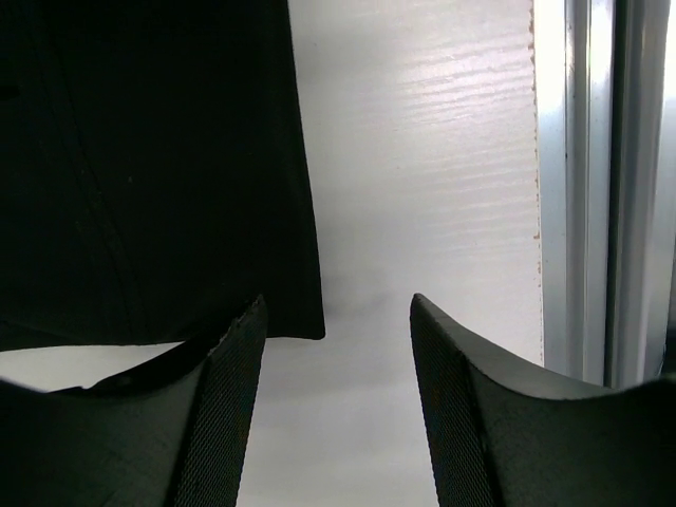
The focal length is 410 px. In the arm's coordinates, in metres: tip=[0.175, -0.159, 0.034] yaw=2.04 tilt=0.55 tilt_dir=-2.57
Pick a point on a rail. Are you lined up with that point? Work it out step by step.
Rail: pixel (592, 190)
Spot straight below the gripper: (341, 270)
Gap right in the picture ≈ 0.103 m
Gap up in the picture ≈ 0.032 m
Picture right, in the arm's axes = (cos(yaw), sin(yaw)) = (cos(2.04), sin(2.04)) = (-0.452, 0.892)
Picture up, in the arm's axes = (-sin(yaw), cos(yaw)) = (-0.892, -0.452)
Move = gap right × picture right + gap up × picture up = 0.103 × (-0.452, 0.892) + 0.032 × (-0.892, -0.452) = (-0.075, 0.077) m
New position = tip + move = (0.175, -0.159) + (-0.075, 0.077) = (0.100, -0.082) m
Distance to move = √((-0.075)² + 0.077²) = 0.107 m
Lined up (within 0.02 m)? 0.107 ≥ 0.02, so no
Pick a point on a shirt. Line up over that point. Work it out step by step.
Shirt: pixel (148, 158)
Spot straight below the gripper: (341, 270)
Gap right in the picture ≈ -0.071 m
Gap up in the picture ≈ 0.048 m
Picture right, in the arm's axes = (cos(yaw), sin(yaw)) = (cos(2.04), sin(2.04)) = (-0.452, 0.892)
Picture up, in the arm's axes = (-sin(yaw), cos(yaw)) = (-0.892, -0.452)
Move = gap right × picture right + gap up × picture up = -0.071 × (-0.452, 0.892) + 0.048 × (-0.892, -0.452) = (-0.011, -0.085) m
New position = tip + move = (0.175, -0.159) + (-0.011, -0.085) = (0.164, -0.244) m
Distance to move = √((-0.011)² + (-0.085)²) = 0.086 m
Already lined up (within 0.02 m)? 0.086 ≥ 0.02, so no
